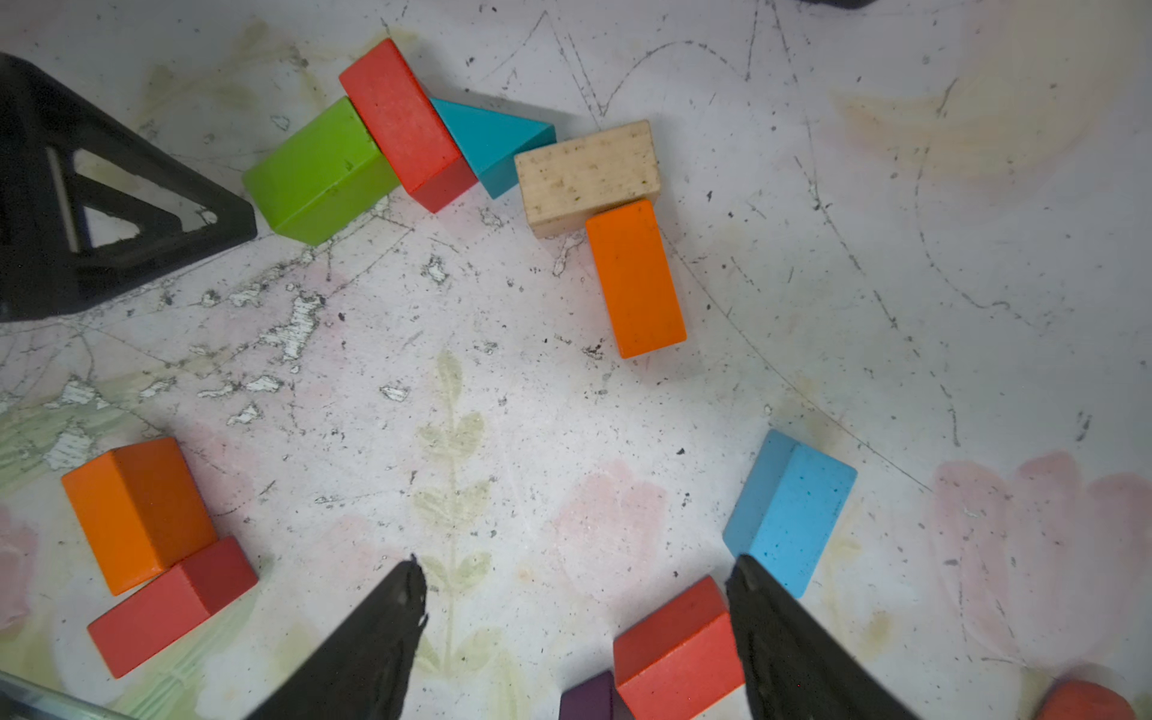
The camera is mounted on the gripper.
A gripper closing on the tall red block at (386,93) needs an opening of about 29 millimeters.
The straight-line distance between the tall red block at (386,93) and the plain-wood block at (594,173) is 98 millimeters.
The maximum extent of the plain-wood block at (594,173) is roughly 59 millimeters.
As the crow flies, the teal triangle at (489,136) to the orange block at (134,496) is 230 millimeters.
